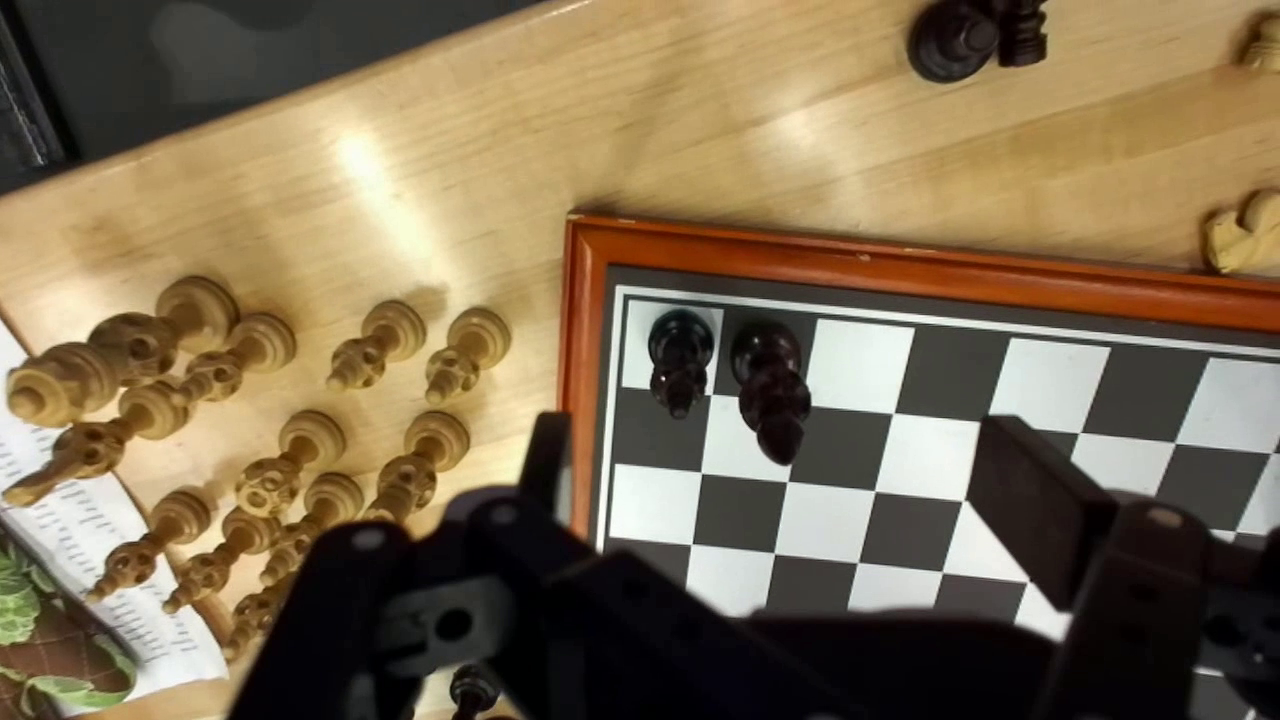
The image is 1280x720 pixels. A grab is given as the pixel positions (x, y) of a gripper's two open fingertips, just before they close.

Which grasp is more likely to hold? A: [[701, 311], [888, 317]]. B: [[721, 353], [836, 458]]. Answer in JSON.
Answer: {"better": "B", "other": "misses"}

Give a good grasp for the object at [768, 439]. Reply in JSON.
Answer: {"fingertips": [[692, 395], [868, 412]]}

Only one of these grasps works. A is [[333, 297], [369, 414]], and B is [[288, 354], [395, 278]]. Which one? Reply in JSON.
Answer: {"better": "A", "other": "slips"}

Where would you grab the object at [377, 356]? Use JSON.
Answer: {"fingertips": [[327, 311], [409, 397]]}

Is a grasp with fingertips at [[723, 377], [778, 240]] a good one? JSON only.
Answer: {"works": false, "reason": "finger_hits_object"}

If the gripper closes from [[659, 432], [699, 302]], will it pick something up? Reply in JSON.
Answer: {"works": true}

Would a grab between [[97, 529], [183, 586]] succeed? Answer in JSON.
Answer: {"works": true}

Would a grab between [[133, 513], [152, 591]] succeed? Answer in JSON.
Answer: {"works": true}

